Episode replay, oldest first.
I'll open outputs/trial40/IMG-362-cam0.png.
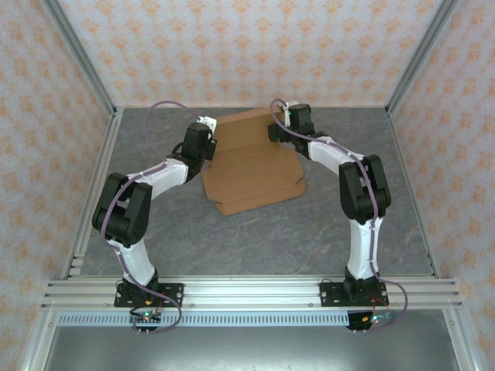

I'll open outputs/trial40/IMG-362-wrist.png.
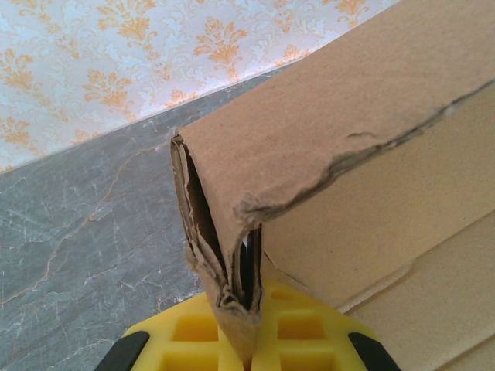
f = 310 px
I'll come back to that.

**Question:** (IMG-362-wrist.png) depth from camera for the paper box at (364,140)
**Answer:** Roughly 5.8 centimeters

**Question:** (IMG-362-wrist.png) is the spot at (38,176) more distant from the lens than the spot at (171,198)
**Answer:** Yes

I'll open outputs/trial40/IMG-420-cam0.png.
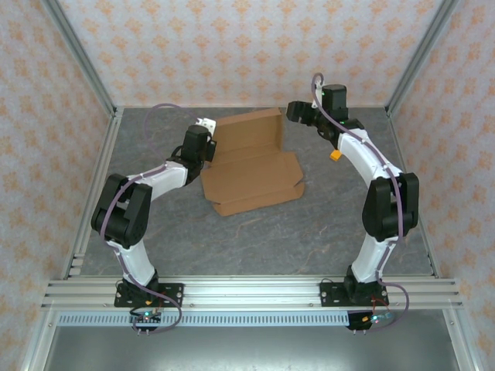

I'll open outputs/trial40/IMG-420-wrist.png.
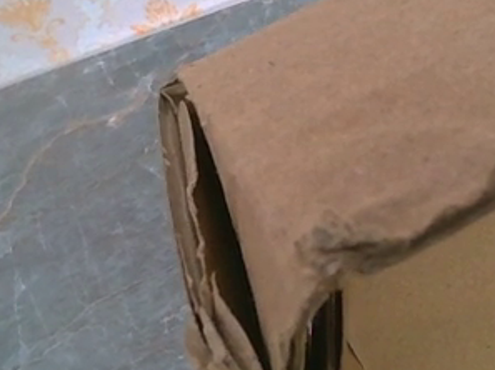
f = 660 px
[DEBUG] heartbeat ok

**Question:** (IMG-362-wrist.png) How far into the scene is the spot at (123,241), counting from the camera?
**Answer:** Roughly 27.7 centimeters

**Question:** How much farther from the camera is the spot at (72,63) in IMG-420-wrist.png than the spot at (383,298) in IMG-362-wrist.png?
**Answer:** 18.5 centimeters

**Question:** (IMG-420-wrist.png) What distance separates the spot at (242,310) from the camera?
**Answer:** Roughly 6.1 centimeters

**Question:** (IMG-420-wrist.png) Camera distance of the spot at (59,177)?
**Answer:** Roughly 32.6 centimeters

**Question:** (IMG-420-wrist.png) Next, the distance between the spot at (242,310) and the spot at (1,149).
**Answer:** Roughly 32.1 centimeters

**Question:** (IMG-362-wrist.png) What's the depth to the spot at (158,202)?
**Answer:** Roughly 28.8 centimeters

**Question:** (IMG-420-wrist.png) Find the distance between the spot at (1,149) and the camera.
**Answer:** Roughly 35.4 centimeters

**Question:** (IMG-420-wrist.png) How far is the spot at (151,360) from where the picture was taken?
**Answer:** Roughly 25.1 centimeters

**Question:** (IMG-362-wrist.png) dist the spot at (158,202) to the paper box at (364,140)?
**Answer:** Roughly 25.3 centimeters

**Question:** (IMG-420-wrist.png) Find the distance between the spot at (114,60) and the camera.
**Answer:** Roughly 36.1 centimeters

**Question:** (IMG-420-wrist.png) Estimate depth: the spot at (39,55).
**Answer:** Roughly 39.6 centimeters

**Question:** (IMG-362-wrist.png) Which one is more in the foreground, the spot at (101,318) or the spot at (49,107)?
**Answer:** The spot at (101,318)

